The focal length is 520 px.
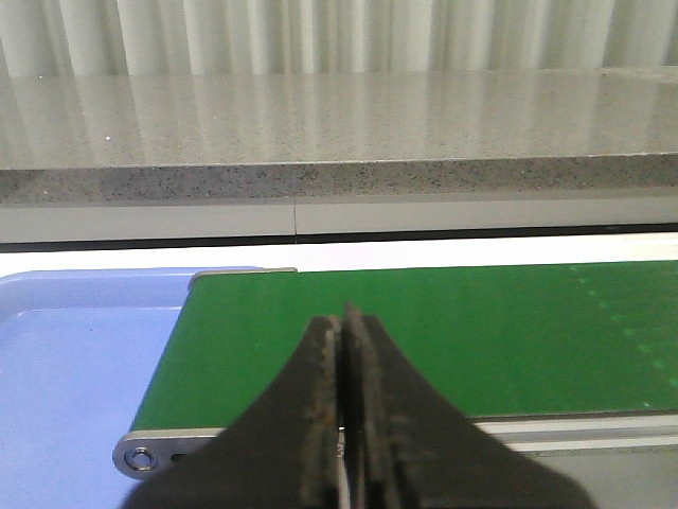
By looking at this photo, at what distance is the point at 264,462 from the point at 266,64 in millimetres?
1048

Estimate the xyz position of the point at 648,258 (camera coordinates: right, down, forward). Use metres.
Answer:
(0.303, 0.027, 0.515)

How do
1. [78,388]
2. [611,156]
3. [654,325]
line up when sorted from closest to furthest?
[654,325]
[78,388]
[611,156]

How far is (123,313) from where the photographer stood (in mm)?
455

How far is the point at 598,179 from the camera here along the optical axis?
1.817 feet

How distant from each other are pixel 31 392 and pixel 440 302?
11.50 inches

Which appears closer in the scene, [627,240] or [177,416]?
[177,416]

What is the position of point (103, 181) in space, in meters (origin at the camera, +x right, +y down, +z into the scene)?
(-0.245, -0.051, 0.541)

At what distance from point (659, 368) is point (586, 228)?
13.30 inches

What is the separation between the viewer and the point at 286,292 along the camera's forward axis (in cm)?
36.2

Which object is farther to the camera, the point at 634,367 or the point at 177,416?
the point at 634,367

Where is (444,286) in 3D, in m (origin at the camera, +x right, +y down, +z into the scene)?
(0.073, 0.039, 0.362)

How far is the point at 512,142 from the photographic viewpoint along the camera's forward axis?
59.0 centimetres

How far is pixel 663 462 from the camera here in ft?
0.88

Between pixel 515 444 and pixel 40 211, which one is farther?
pixel 40 211

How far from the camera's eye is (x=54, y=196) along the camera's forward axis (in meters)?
0.55

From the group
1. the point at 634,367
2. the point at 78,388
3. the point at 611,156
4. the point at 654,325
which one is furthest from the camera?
the point at 611,156

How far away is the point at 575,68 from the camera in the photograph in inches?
40.65

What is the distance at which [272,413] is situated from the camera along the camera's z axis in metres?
0.07

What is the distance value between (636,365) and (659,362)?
1.4cm

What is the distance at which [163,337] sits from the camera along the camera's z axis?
42.2cm

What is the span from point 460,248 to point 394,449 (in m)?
0.50

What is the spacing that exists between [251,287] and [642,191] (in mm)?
452
